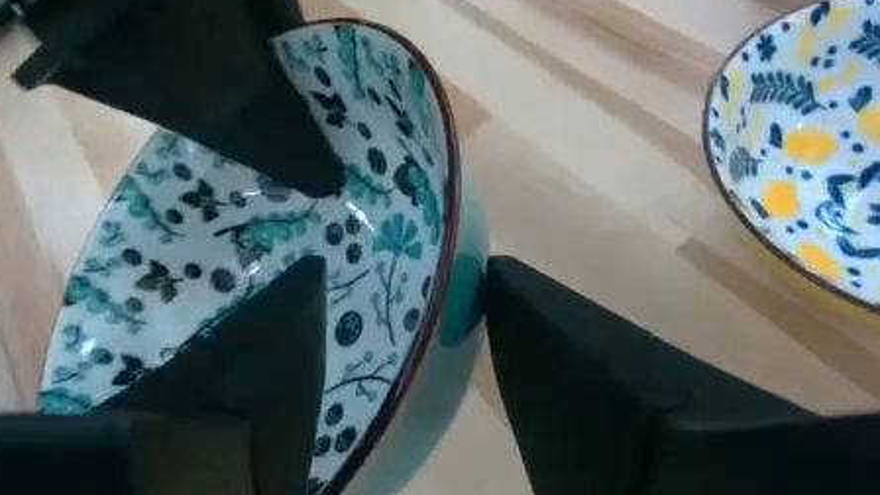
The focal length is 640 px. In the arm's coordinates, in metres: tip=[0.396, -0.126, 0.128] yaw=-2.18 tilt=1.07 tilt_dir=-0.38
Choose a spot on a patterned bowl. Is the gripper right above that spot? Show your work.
Patterned bowl: pixel (839, 136)
Where the gripper would land: (544, 476)
Gap right in the image ≈ 0.126 m
Gap up in the image ≈ 0.098 m
Image right, in the arm's axes = (cos(yaw), sin(yaw)) = (cos(-2.18), sin(-2.18)) = (-0.572, -0.820)
Image up, in the arm's axes = (-sin(yaw), cos(yaw)) = (0.820, -0.572)
Move = gap right * image right + gap up * image up = 0.126 * (-0.572, -0.820) + 0.098 * (0.820, -0.572) = (0.008, -0.159) m
New position = tip + move = (0.396, -0.126) + (0.008, -0.159) = (0.404, -0.285) m
Distance to move = sqrt(0.008^2 + (-0.159)^2) = 0.159 m
Lined up (within 0.02 m)? 0.159 >= 0.02, so no
